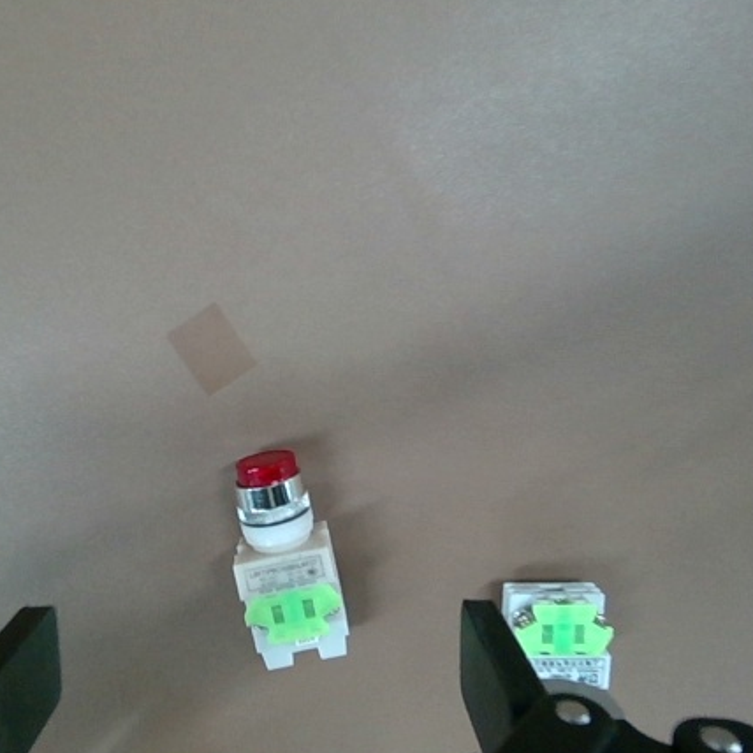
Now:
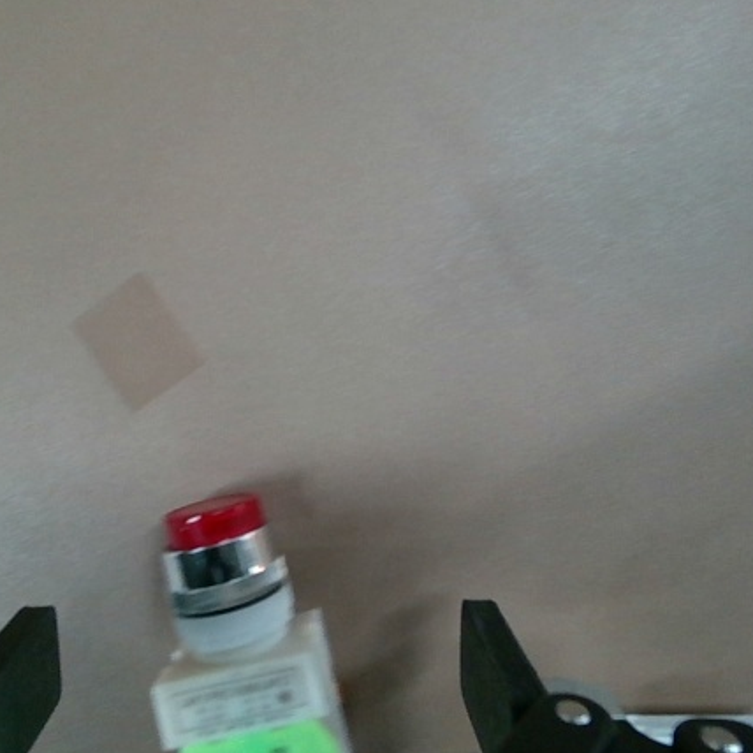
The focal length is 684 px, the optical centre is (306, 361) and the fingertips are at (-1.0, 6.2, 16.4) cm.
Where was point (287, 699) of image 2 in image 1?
[313, 573]
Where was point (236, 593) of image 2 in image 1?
[281, 514]
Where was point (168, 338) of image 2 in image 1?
[232, 348]
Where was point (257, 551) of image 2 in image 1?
[294, 489]
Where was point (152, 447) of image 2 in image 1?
[220, 419]
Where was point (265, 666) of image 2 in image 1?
[300, 555]
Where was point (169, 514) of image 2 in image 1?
[237, 463]
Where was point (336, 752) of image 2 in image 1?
[339, 601]
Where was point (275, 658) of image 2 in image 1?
[305, 550]
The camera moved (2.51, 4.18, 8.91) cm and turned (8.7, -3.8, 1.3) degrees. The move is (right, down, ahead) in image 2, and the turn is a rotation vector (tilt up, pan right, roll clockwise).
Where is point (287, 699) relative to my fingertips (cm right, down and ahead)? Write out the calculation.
Match in image 1: (313, 573)
Lens distortion: small
Corrected for the turn = (313, 573) rotated by (-8.7, 3.8, -1.3) degrees = (367, 694)
Parallax in x = 367 - 287 = 80 px
Pixels from centre = 367 - 306 = 61 px
Depth = (focal length * move right - pixels from centre * move ahead) / parallax = (684 * 2.51 - 61 * 8.91) / 80 = (1716.84 - 543.51) / 80 = 1173.33 / 80 = 14.7 cm
Right of the camera = (x - centre x) * depth / focal length = (287 - 306) * 14.7 / 684 = -0.4 cm
Down from the camera = (y - centre y) * depth / focal length = (699 - 361) * 14.7 / 684 = 7.3 cm
Offset = (right, down, depth) - fingertips = (-0.4, 7.3, 14.7) - (-1.0, 6.2, 16.4) = (0.6, 1.1, -1.7) cm
Between the fingers? maybe
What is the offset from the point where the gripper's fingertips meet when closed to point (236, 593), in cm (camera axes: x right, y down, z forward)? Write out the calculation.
Match in image 1: (281, 514)
Lens distortion: small
Corrected for the turn = (281, 514) rotated by (-8.7, 3.8, -1.3) degrees = (331, 628)
Parallax in x = 331 - 236 = 95 px
Pixels from centre = 331 - 306 = 25 px
Depth = (focal length * move right - pixels from centre * move ahead) / parallax = (684 * 2.51 - 25 * 8.91) / 95 = (1716.84 - 222.75) / 95 = 1494.09 / 95 = 15.7 cm
Right of the camera = (x - centre x) * depth / focal length = (236 - 306) * 15.7 / 684 = -1.6 cm
Down from the camera = (y - centre y) * depth / focal length = (593 - 361) * 15.7 / 684 = 5.3 cm
Offset = (right, down, depth) - fingertips = (-1.6, 5.3, 15.7) - (-1.0, 6.2, 16.4) = (-0.6, -0.9, -0.7) cm
Between the fingers? yes
